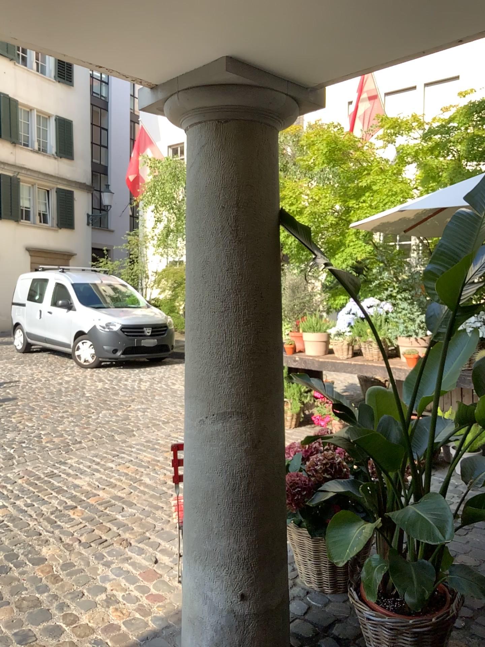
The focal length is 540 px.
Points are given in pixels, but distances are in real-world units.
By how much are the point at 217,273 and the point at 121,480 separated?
107 inches

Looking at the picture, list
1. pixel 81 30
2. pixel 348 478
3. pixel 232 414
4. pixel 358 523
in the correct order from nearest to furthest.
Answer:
pixel 81 30 < pixel 358 523 < pixel 232 414 < pixel 348 478

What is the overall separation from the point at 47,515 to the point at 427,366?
2647 millimetres

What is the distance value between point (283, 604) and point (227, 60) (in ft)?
6.22

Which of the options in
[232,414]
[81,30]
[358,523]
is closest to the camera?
[81,30]

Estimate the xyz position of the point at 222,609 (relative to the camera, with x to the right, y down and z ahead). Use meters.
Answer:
(-0.07, 1.01, 1.90)

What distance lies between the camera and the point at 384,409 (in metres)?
2.12

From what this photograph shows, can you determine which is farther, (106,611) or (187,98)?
(106,611)

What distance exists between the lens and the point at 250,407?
1.89m

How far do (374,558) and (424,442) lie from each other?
0.49 m

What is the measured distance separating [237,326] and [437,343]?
34.4 inches

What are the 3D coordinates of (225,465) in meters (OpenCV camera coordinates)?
(-0.07, 0.50, 1.89)

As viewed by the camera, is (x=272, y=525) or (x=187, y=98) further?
(x=272, y=525)

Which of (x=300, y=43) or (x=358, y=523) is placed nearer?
(x=300, y=43)

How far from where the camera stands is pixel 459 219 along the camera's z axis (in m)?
1.92

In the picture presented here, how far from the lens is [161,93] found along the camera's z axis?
6.06 feet

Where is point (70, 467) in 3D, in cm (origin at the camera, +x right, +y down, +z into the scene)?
(-140, 118, 437)

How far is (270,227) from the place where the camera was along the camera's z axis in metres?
1.92

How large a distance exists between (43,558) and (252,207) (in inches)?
91.2

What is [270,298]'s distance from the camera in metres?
1.92

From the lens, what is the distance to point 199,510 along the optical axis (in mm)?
1935

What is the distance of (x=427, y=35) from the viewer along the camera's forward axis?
150 centimetres

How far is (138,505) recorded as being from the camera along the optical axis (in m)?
3.62
